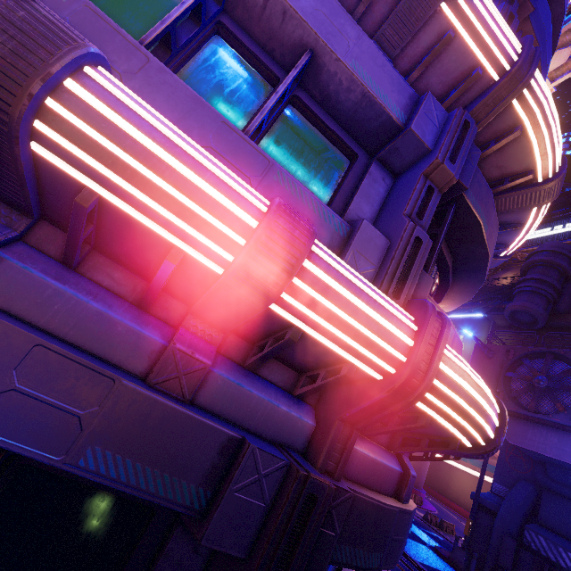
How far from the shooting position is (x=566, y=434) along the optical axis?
48.2 feet

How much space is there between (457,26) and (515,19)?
178cm

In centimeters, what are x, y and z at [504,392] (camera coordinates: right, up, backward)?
(1320, -642, -1720)

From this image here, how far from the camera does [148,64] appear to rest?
245 centimetres

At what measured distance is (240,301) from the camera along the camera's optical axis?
225 centimetres

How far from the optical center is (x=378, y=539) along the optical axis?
305 cm

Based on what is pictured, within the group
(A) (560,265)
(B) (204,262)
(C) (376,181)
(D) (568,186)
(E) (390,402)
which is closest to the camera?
(B) (204,262)

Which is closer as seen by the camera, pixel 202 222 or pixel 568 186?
pixel 202 222

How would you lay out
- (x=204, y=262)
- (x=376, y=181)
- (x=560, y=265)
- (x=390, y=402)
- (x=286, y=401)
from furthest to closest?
(x=560, y=265)
(x=376, y=181)
(x=286, y=401)
(x=390, y=402)
(x=204, y=262)

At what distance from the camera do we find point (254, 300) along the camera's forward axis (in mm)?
2186

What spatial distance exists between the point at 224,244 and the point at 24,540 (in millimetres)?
2930

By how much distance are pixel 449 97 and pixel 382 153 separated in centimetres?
162

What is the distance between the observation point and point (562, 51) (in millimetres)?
14031

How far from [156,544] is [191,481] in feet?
3.07

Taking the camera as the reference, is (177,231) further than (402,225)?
No

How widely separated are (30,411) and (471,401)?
382 centimetres

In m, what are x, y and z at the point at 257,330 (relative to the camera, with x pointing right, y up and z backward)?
(-0.27, -0.44, -2.76)

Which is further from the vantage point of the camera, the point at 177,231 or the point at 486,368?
the point at 486,368

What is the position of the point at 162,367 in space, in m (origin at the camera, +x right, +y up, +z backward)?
(-1.04, -0.69, -2.42)

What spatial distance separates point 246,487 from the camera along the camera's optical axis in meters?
2.29

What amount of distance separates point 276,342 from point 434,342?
4.96 feet

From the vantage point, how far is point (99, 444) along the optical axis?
2.03m

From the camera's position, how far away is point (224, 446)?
238cm
